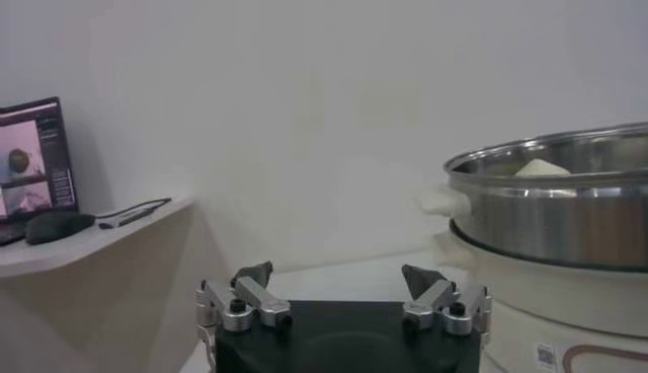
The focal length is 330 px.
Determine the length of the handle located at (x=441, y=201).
5.4 cm
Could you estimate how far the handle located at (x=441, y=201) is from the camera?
33.2 cm
